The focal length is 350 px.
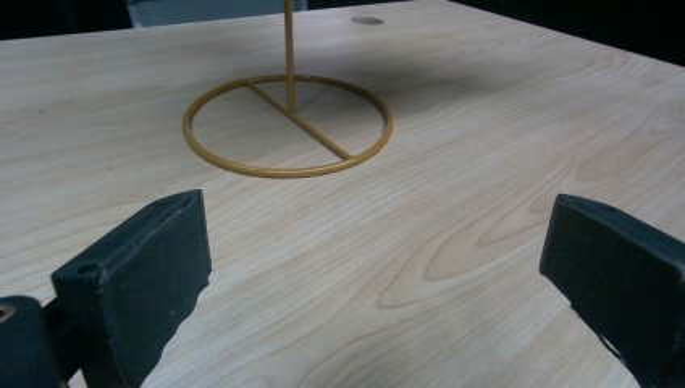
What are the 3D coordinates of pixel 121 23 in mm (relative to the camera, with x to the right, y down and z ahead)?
(-883, -684, 1392)

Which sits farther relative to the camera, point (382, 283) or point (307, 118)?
point (307, 118)

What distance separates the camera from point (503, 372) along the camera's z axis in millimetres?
132

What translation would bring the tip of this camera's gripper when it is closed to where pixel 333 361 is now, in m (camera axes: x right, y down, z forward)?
(-0.013, 0.056, 0.019)

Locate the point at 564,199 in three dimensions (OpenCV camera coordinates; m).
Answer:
(0.054, 0.001, 0.085)

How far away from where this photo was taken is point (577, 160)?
0.828ft

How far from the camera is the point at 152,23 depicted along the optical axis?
144.7cm

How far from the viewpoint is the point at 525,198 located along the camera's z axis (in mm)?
216

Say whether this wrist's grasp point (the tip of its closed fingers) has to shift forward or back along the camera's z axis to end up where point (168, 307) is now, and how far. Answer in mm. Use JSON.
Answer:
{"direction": "back", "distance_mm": 40}

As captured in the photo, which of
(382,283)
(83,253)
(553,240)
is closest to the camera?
(83,253)

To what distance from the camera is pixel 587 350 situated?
0.461ft

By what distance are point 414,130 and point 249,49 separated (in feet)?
0.782

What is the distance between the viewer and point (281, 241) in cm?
17.8

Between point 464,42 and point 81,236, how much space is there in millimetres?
473

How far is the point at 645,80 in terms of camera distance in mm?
397

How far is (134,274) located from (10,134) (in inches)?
10.54

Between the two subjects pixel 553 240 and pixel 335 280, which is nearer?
pixel 553 240

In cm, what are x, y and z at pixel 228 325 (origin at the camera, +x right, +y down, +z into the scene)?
(-4.6, 5.3, 14.2)

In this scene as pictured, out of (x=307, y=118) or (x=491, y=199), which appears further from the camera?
(x=307, y=118)

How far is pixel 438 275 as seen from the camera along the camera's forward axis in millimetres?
166

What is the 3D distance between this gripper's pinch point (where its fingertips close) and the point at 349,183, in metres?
0.105

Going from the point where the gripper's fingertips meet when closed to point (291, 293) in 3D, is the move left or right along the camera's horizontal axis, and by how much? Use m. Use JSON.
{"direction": "left", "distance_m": 0.032}

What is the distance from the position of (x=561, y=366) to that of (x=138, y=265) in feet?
0.496

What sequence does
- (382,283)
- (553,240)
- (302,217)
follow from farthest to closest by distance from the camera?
(302,217)
(382,283)
(553,240)

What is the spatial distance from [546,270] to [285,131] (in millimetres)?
205

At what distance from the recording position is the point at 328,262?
0.555 feet

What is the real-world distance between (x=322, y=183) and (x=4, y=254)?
0.159 m
